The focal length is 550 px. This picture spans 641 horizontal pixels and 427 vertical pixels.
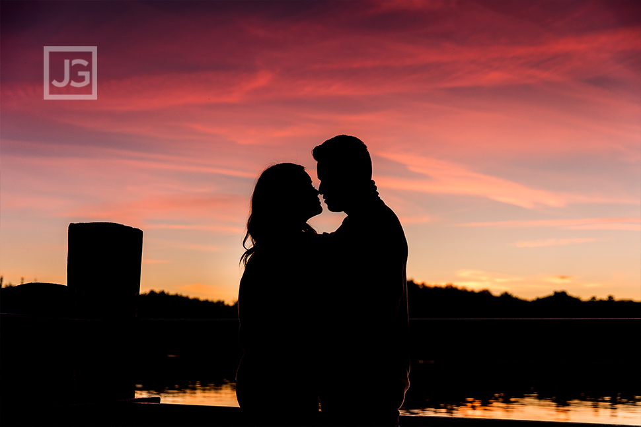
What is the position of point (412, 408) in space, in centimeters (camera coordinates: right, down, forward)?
(628, 1332, 3756)

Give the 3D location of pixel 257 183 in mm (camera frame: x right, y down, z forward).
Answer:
(-270, -127, 2361)

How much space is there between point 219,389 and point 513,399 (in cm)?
2657

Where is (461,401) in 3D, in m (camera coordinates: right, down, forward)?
(11.01, 14.69, 43.03)

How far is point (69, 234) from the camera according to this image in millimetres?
3484

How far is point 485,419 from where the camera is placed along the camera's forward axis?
2611mm

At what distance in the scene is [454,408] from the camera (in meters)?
38.1

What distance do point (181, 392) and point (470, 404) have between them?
21.6 meters

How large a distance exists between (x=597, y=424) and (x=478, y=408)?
41608 millimetres

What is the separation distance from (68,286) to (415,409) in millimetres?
36794

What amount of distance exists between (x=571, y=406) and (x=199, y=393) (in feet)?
98.1

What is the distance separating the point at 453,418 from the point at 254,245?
4.35 feet

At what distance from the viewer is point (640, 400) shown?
143 feet

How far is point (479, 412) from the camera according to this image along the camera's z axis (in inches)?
1476

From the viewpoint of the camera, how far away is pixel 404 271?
2172 millimetres

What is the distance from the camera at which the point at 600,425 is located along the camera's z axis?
232cm

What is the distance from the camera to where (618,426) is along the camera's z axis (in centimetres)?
235

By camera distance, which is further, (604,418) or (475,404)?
(475,404)

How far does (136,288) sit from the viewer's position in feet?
11.6
